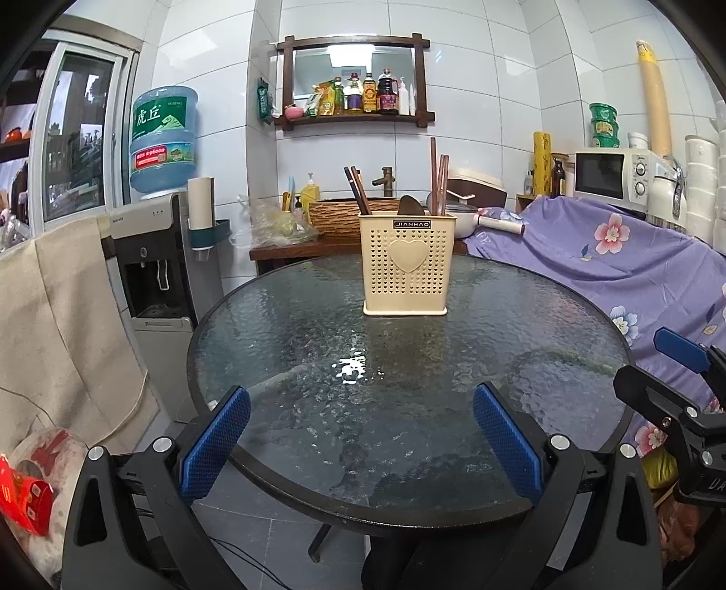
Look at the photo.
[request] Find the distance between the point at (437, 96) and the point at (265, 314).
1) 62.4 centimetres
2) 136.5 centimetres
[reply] 2
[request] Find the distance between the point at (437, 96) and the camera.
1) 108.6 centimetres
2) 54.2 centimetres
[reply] 1
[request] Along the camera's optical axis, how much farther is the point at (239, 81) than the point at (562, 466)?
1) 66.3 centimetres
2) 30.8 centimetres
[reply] 1
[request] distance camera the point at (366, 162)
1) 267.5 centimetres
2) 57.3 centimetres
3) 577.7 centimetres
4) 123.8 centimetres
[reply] 4
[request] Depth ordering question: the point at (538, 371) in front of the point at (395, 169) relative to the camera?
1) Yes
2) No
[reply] 1
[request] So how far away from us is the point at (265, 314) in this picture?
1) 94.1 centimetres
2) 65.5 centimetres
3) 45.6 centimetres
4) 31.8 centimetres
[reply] 3
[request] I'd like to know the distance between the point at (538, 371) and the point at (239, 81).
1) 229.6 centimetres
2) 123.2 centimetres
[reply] 2
